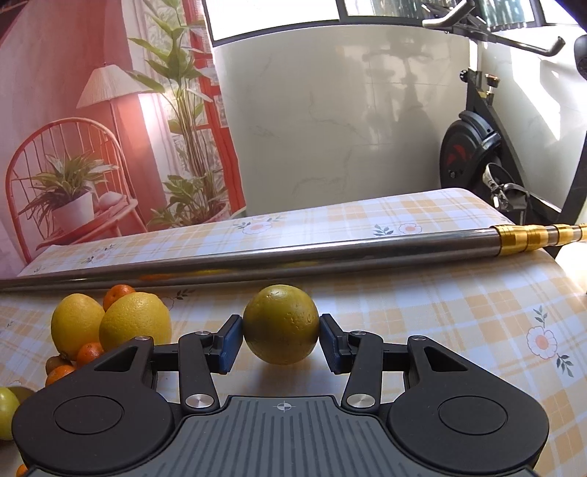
The distance between the lens and the round olive-green fruit at (280, 325) is 4.8 inches.
The range from the camera to the long steel pole at (294, 252) is 9.1 inches.
For the surface at (70, 268) versus the surface at (429, 292), closer to the camera is the surface at (429, 292).
The distance from the camera to the surface at (159, 442) comes out to 1.6 inches.
The offset in depth of the surface at (337, 154) relative to the surface at (130, 166) is 18.2 inches.
The camera depth at the surface at (430, 178) is 47.9 inches.
